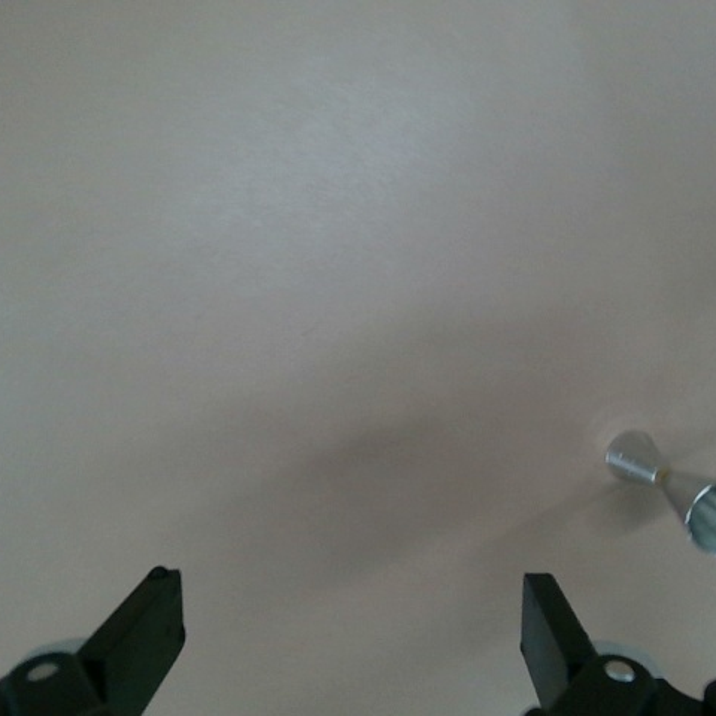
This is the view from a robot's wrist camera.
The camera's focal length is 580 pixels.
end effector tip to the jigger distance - 27 cm
